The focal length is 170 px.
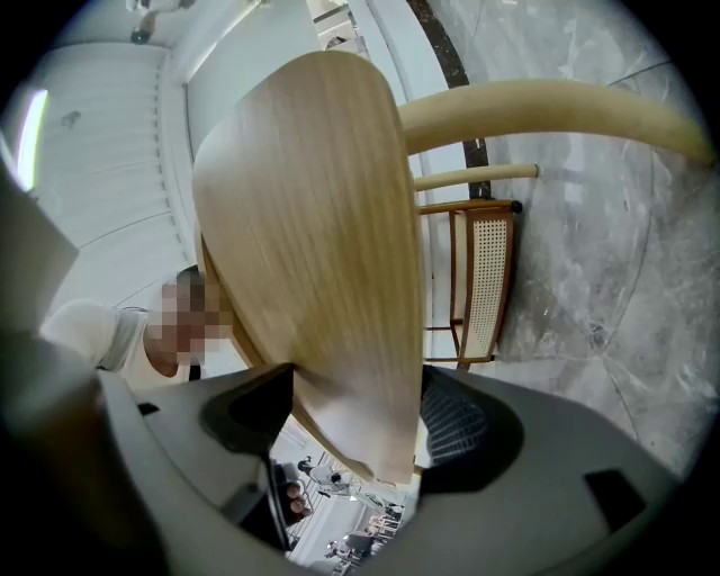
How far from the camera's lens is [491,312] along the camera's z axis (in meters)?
0.494

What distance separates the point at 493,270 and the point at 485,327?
0.228 meters

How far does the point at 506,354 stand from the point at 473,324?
17.0cm

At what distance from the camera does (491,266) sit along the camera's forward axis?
0.434 meters

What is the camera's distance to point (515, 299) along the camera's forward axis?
0.434 m

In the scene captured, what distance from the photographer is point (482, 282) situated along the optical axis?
46.8 centimetres

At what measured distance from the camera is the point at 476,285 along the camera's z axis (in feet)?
1.577

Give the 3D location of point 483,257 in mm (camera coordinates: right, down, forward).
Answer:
(363, -89, 433)

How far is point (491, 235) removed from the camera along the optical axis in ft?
1.301

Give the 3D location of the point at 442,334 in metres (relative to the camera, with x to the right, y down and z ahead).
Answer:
(0.501, 0.283, 0.947)

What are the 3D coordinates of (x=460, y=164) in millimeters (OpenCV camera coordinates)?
(429, -519, 568)

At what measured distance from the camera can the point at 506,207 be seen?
13.70 inches

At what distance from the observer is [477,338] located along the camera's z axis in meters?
0.568

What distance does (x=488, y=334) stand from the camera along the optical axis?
535 mm
